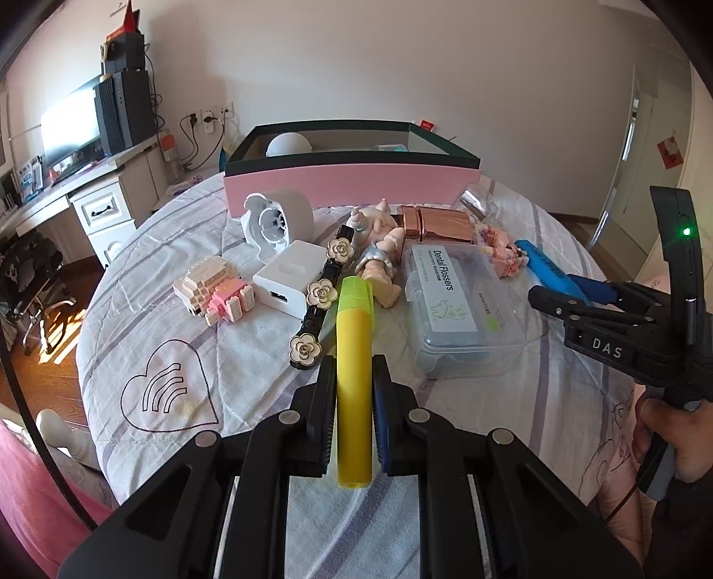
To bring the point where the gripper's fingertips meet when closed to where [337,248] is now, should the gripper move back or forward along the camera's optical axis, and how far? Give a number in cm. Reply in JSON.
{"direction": "forward", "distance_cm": 2.9}

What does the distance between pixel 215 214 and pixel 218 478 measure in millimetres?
272

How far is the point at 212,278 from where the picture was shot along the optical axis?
6.19 inches

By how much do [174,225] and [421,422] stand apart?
297 mm

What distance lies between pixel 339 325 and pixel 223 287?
8.4 centimetres

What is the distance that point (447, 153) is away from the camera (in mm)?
329

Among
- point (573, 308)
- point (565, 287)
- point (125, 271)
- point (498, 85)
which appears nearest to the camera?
point (573, 308)

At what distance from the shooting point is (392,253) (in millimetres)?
170

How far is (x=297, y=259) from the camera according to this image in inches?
6.89

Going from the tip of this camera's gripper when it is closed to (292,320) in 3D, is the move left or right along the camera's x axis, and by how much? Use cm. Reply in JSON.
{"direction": "left", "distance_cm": 3.5}

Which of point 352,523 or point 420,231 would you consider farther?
point 420,231

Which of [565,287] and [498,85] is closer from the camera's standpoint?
[565,287]

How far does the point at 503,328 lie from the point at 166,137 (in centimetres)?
149.3

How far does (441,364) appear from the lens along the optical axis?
0.416 feet

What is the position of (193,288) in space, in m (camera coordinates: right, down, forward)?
(-0.097, -0.003, 0.150)

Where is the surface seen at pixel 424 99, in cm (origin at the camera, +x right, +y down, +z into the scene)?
(40.6, -106.7, 119.5)

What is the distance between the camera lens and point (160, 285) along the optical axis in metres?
0.18

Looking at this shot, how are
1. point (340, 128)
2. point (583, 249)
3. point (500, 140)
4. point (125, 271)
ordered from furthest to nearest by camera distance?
1. point (500, 140)
2. point (340, 128)
3. point (583, 249)
4. point (125, 271)

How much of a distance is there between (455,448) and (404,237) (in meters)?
0.15

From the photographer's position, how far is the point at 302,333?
0.450ft

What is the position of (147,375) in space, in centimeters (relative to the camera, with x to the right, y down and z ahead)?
(-12.0, 4.9, 12.4)

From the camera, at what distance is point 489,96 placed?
3.943ft

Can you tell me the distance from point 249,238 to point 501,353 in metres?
0.20

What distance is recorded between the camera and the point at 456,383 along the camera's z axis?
13.3 cm

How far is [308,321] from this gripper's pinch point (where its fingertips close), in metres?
0.03

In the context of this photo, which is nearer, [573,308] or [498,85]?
[573,308]

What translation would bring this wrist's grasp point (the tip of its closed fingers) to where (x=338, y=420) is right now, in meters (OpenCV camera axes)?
(-0.004, 0.012, -0.037)
